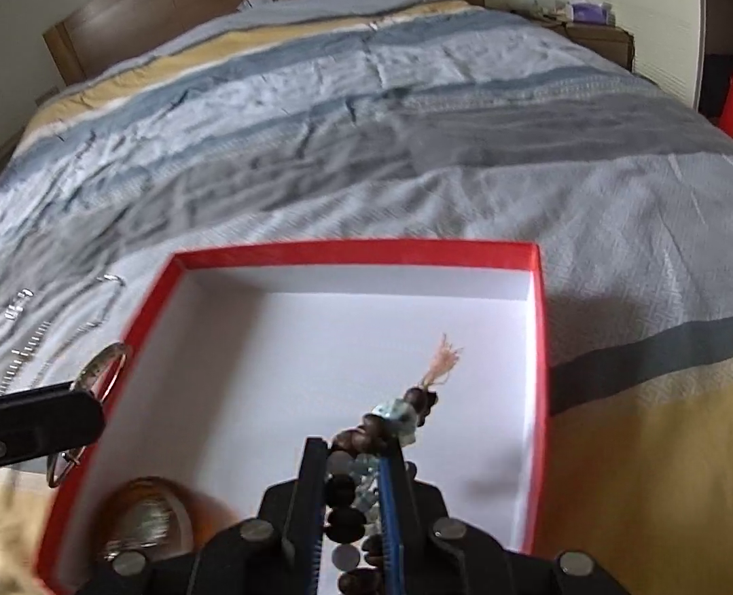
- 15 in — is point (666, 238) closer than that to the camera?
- Yes.
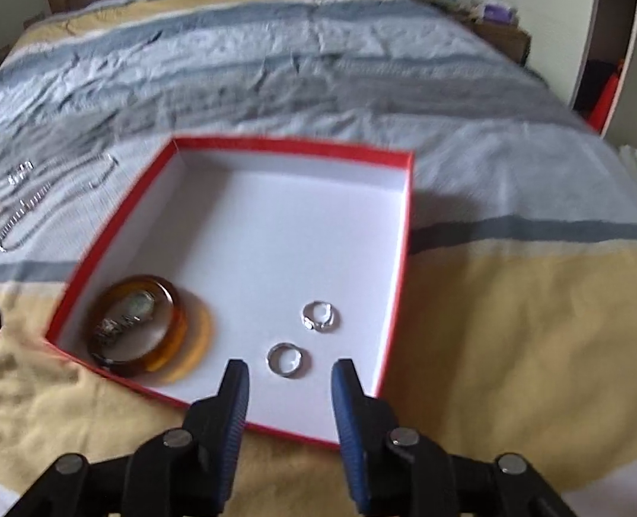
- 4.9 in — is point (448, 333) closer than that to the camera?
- No.
